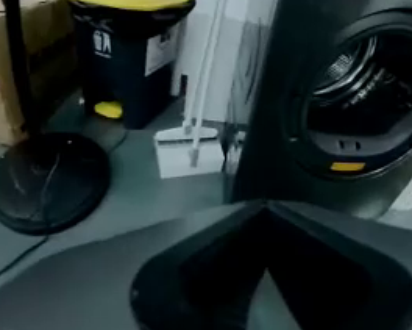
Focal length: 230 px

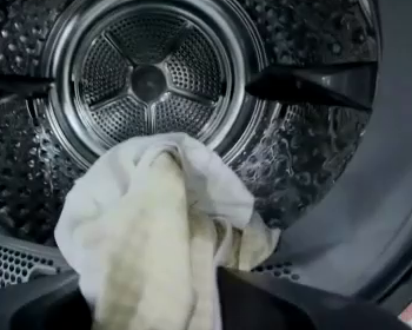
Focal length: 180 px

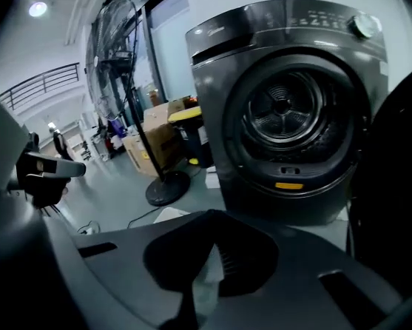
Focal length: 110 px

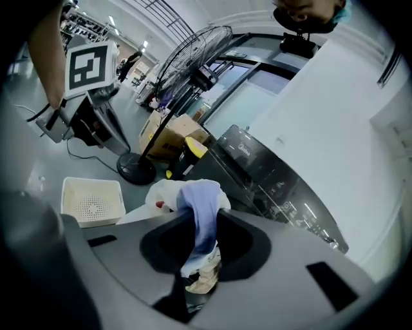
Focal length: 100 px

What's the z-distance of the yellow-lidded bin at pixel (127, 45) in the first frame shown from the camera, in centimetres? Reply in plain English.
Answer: Maybe 76.2 centimeters.
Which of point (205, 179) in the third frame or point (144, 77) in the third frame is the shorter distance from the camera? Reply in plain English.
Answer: Looks like point (205, 179) in the third frame.
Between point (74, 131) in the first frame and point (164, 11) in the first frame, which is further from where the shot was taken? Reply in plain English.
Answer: Point (74, 131) in the first frame, by depth.
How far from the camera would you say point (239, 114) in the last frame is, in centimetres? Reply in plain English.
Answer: Maybe 149.7 centimeters.
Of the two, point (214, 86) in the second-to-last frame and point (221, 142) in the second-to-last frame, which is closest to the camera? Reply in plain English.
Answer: Looks like point (214, 86) in the second-to-last frame.
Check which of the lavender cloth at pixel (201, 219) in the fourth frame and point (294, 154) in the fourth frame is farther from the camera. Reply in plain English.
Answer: point (294, 154) in the fourth frame
